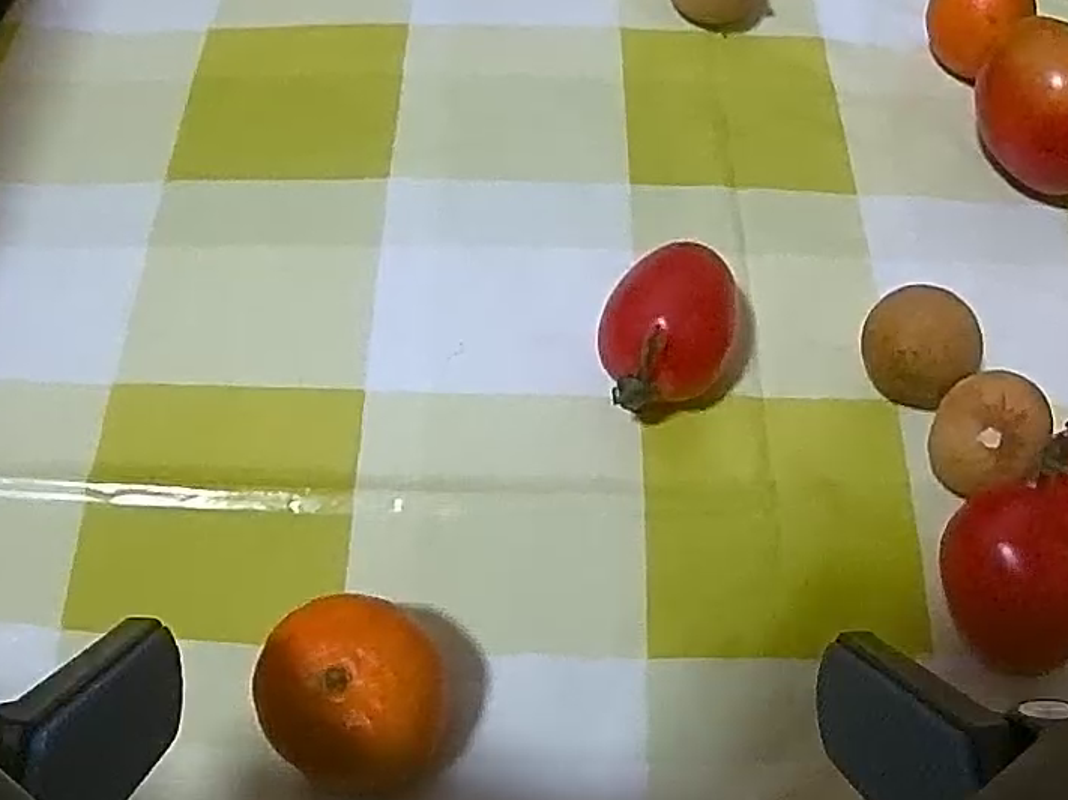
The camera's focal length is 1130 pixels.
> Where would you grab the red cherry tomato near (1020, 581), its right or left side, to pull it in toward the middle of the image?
left
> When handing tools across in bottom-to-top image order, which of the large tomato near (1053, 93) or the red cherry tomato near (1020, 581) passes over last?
the large tomato
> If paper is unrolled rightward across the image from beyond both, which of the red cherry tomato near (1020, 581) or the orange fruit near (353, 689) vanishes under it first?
the orange fruit
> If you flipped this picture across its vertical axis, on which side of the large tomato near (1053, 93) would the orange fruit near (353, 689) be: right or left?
right
